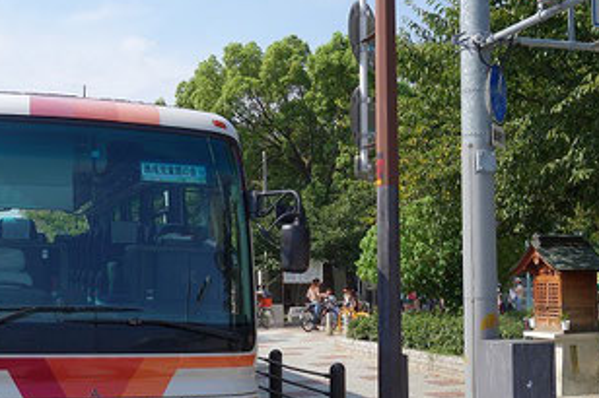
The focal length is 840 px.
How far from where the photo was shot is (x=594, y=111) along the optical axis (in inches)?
352

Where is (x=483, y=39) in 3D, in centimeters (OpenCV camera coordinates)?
(126, -109, 582)

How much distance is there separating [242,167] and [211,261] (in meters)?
0.85

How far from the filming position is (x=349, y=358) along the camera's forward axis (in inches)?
776

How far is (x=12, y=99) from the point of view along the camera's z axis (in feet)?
20.7

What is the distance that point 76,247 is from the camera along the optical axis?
5.95 meters

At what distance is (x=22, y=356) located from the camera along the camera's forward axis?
5.58 metres

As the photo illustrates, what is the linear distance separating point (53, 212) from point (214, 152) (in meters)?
1.31

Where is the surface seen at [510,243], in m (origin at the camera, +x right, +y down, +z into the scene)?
(5.73, 1.22, 22.73)

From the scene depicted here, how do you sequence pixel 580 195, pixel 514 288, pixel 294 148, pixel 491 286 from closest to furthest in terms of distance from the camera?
pixel 491 286 → pixel 580 195 → pixel 514 288 → pixel 294 148

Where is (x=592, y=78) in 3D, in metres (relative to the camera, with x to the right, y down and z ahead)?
(3.03, -1.25, 8.77)

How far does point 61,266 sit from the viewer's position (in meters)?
5.90

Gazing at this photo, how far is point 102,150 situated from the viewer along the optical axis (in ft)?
20.7

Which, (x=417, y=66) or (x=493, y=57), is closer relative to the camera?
(x=493, y=57)

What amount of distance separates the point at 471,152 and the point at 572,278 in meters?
6.77

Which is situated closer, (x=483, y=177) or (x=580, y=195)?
(x=483, y=177)

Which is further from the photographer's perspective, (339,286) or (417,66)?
(339,286)

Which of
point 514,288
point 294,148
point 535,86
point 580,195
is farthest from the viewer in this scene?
point 294,148

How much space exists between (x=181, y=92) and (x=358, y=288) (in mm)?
14885

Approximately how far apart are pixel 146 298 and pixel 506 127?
6.76 meters

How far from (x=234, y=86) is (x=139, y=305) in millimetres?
36468

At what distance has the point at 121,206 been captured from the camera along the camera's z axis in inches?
241

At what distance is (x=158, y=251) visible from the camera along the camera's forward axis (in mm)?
6128
